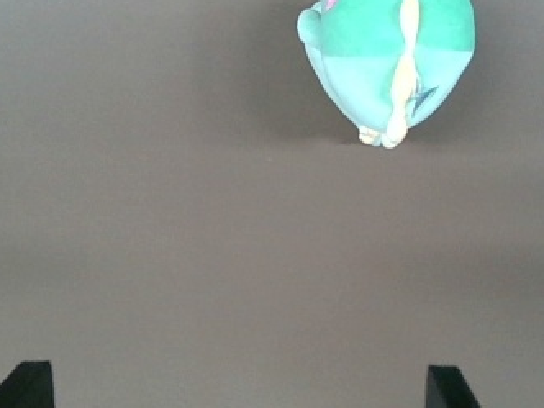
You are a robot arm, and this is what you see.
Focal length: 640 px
Q1. Straight-line distance, gripper fingertips to the plush toy? Give it in inches. Round it. Return JSON.
A1. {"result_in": 11}

